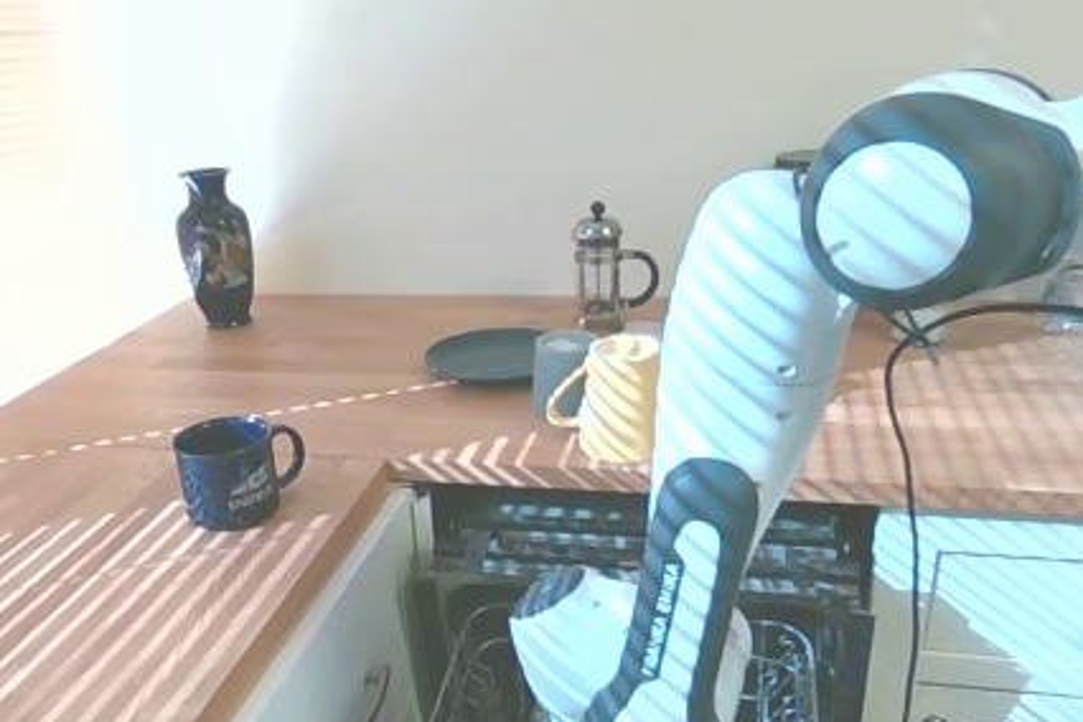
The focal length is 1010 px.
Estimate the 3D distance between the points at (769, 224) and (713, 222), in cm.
3.9
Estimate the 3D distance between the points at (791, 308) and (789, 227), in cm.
4.7
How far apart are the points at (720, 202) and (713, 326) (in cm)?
7.5
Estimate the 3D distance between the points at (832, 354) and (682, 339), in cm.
9.0
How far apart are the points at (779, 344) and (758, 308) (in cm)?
2.5
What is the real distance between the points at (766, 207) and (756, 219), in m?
0.009
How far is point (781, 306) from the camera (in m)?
0.591
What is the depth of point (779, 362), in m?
0.605
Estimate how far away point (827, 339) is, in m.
0.605
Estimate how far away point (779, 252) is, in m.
0.583
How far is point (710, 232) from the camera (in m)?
0.613
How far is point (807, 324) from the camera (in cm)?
59.5
